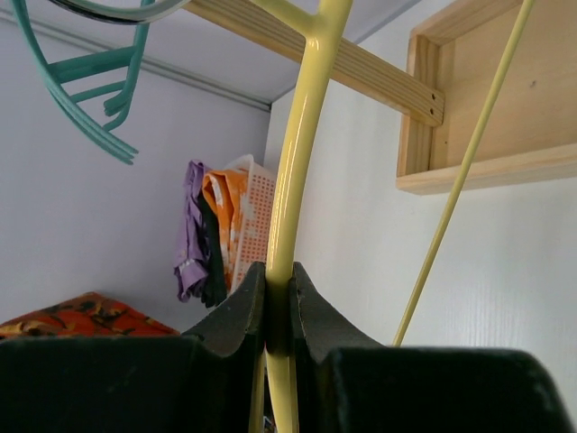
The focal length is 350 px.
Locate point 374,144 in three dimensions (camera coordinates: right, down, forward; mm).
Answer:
(148, -128, 606)

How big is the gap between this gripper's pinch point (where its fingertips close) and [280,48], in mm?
299

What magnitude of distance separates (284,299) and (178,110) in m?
0.98

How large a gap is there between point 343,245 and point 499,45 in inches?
14.45

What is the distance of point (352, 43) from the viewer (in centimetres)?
41.2

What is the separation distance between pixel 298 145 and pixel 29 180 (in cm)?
93.8

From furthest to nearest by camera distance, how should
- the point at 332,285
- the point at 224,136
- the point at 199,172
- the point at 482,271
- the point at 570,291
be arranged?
the point at 224,136, the point at 199,172, the point at 332,285, the point at 482,271, the point at 570,291

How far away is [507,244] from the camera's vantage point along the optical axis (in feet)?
1.25

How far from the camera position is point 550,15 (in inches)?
15.04

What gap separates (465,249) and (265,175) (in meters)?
0.52

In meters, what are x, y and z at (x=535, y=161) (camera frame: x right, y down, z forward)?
(0.231, -0.055, 0.326)

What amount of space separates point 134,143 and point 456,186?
32.34 inches

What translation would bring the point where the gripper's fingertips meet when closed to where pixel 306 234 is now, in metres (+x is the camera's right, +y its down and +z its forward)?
(0.043, 0.012, 0.598)

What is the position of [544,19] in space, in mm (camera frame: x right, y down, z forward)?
(283, -222, 387)

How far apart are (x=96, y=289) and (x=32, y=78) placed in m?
0.52

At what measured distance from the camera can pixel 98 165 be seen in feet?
2.92

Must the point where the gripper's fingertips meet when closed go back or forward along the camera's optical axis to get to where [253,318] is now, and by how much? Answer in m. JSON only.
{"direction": "back", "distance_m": 0.060}

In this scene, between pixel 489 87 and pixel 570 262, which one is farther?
pixel 489 87

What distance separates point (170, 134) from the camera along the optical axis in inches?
38.59

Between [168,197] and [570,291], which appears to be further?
[168,197]

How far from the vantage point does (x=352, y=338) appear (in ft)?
0.25

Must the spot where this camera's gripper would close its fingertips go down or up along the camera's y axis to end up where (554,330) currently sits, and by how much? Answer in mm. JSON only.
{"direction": "down", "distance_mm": 84}

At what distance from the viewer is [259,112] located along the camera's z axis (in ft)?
3.65

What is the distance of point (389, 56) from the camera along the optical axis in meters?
0.61

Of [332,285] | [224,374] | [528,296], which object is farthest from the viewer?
[332,285]

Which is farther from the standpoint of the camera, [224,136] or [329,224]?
[224,136]

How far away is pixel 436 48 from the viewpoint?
50.5 cm
